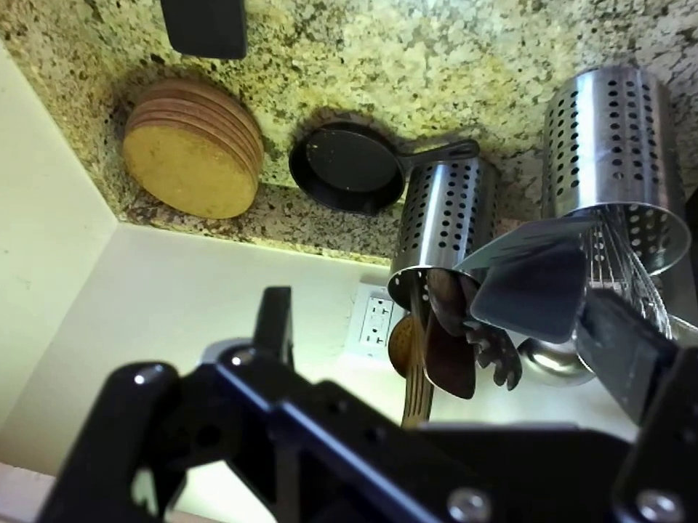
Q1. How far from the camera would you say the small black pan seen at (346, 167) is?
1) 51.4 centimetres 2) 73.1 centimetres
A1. 2

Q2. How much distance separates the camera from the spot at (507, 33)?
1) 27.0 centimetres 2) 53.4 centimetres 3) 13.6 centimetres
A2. 2

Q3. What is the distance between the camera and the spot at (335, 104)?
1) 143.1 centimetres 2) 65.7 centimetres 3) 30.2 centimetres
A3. 2

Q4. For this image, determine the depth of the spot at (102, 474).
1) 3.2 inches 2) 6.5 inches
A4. 1

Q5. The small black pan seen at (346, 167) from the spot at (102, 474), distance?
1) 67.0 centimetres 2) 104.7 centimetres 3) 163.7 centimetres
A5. 1

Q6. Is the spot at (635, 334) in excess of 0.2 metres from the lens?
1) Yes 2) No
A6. 2

